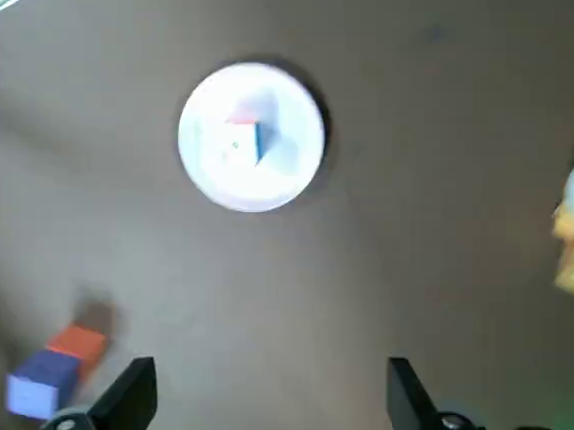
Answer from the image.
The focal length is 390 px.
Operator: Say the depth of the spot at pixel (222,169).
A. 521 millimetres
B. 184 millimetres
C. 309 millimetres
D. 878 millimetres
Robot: A
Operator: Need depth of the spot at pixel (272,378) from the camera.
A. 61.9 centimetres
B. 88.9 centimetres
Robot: A
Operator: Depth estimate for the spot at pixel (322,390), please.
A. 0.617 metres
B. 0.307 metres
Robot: A
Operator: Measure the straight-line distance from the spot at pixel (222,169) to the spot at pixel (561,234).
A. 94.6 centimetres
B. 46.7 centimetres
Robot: B
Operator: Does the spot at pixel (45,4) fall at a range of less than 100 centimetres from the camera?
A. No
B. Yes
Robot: B
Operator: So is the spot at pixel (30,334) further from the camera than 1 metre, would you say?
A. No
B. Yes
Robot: A
